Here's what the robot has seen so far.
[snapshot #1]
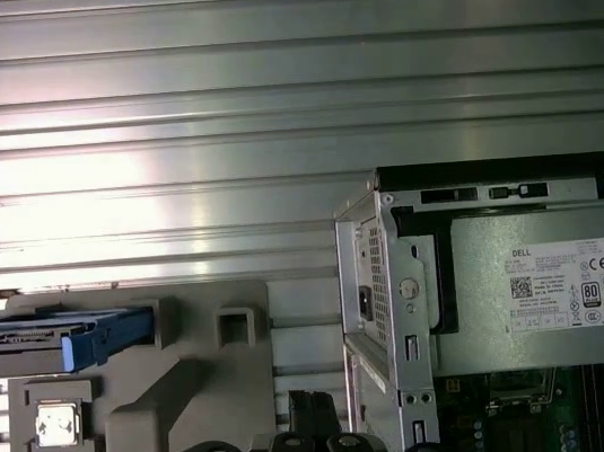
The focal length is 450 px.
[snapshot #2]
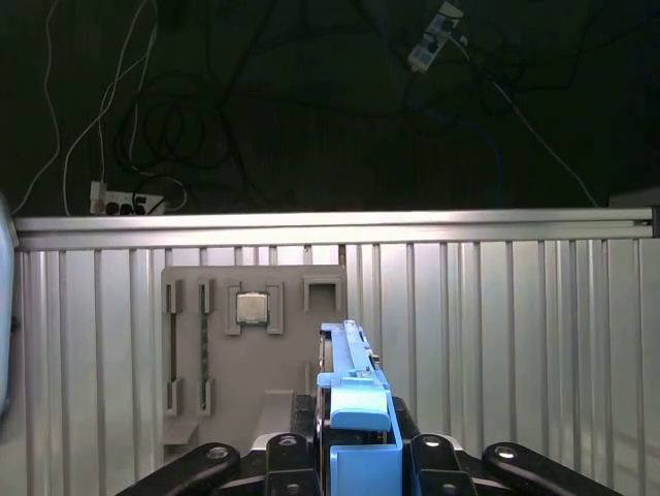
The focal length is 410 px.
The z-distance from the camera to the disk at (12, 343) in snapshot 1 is 21.2cm.
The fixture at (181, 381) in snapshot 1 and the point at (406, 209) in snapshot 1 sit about 20.4cm from each other.
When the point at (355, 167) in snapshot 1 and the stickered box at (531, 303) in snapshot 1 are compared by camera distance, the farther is the point at (355, 167) in snapshot 1.
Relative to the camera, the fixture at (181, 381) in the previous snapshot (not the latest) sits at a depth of 30.9cm.
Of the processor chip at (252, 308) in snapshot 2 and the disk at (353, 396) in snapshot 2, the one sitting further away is the processor chip.
